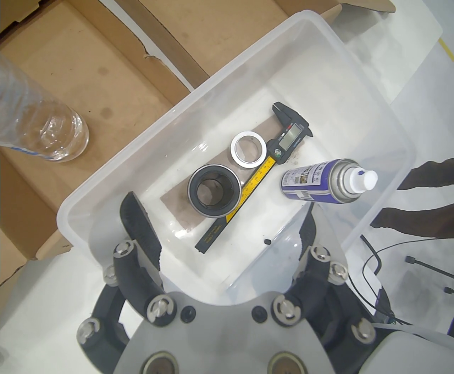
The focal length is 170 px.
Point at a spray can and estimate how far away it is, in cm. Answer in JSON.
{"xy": [339, 181], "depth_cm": 14.9}
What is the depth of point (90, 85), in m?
0.21
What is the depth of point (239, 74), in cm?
15.4
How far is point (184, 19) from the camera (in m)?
0.23
